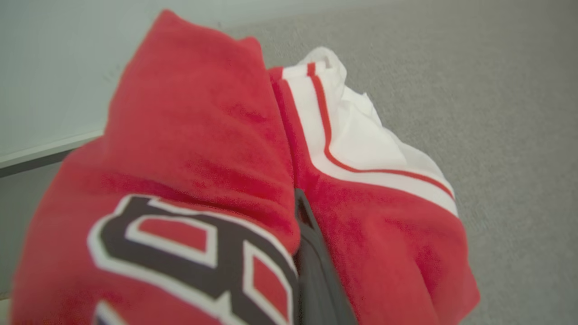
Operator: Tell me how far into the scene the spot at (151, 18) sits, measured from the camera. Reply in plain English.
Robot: Around 28.7 centimeters.
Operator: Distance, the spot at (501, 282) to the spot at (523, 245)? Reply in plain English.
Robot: I get 3.4 centimeters.
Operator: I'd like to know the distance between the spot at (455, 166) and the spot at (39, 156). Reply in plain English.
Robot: Roughly 74.3 centimeters.
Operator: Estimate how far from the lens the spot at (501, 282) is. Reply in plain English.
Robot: Roughly 14.2 centimeters.
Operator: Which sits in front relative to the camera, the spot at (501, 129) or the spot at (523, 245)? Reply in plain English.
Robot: Closer: the spot at (523, 245)
